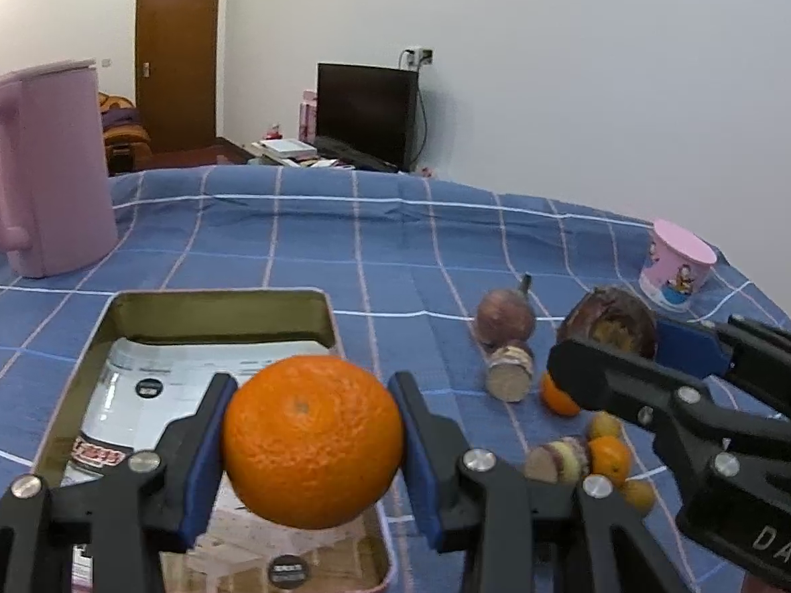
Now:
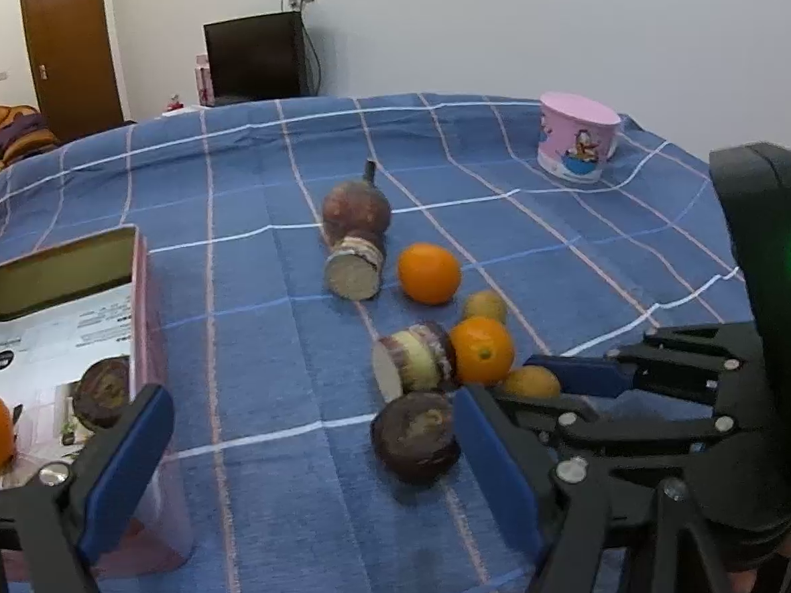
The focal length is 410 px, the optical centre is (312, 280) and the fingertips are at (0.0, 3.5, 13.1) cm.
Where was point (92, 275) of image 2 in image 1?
[262, 324]
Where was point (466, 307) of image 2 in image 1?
[593, 423]
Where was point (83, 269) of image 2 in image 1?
[253, 316]
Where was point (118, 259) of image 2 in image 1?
[293, 317]
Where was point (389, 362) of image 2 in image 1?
[550, 466]
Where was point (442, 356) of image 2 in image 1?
[585, 465]
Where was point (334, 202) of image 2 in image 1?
[494, 306]
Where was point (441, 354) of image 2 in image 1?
[585, 464]
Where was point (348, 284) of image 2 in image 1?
[504, 388]
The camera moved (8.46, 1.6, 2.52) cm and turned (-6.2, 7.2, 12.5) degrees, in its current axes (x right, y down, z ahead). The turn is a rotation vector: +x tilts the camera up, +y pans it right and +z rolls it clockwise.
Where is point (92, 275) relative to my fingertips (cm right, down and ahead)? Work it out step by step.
Match in image 1: (262, 324)
Lens distortion: too large to triangulate
Estimated depth ≈ 25.7 cm
Right of the camera ≈ -15.3 cm
Down from the camera ≈ -0.4 cm
From the fingertips = (right, down, depth) - fingertips = (-15.3, -0.4, 25.7) - (0.0, 3.5, 13.1) = (-15.3, -3.9, 12.6) cm
Would closing now pinch that exact spot? no
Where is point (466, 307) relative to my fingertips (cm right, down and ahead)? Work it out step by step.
Match in image 1: (593, 423)
Lens distortion: too large to triangulate
Estimated depth ≈ 21.1 cm
Right of the camera ≈ 8.4 cm
Down from the camera ≈ 1.5 cm
From the fingertips = (right, down, depth) - fingertips = (8.4, 1.5, 21.1) - (0.0, 3.5, 13.1) = (8.4, -2.0, 8.0) cm
Would closing now pinch that exact spot? no
